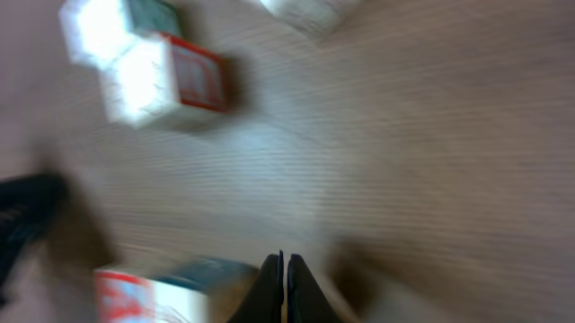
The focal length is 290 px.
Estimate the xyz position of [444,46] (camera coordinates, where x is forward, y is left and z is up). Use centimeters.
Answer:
(8.8, -4.8, 3.5)

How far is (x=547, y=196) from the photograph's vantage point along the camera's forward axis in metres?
0.077

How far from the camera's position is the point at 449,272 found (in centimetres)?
8.8

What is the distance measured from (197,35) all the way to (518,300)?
156 mm

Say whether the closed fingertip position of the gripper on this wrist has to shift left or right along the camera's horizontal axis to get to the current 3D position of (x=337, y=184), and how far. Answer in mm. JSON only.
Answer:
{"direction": "right", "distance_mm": 19}

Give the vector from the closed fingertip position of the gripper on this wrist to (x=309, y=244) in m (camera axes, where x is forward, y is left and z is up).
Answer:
(0.016, -0.010, 0.003)

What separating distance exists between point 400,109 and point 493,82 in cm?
2.6

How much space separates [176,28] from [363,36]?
94mm

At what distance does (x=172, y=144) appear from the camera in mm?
147

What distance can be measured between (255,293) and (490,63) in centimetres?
8.9

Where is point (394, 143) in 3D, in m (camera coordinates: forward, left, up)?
(0.095, -0.036, 0.006)

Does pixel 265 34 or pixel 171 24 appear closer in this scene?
pixel 265 34

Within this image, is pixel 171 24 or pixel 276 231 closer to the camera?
pixel 276 231

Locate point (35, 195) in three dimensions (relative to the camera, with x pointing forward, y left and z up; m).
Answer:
(0.186, 0.161, -0.022)

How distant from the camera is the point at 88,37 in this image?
130 mm

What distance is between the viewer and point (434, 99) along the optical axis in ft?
0.293

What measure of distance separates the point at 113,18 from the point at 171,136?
0.056 meters

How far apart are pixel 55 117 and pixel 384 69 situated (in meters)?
0.228

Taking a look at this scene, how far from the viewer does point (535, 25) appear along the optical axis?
7.7cm

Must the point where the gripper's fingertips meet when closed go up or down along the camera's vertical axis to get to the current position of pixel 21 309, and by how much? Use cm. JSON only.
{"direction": "down", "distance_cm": 9.1}

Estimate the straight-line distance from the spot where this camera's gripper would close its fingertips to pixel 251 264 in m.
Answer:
0.034

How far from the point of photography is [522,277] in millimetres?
80

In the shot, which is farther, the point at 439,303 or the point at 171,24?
the point at 171,24

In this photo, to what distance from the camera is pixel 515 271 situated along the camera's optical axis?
3.17 inches

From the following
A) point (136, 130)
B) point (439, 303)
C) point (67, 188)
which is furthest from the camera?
point (67, 188)

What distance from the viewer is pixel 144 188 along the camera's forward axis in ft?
0.522

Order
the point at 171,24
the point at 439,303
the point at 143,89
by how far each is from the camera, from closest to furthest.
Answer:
the point at 439,303
the point at 143,89
the point at 171,24
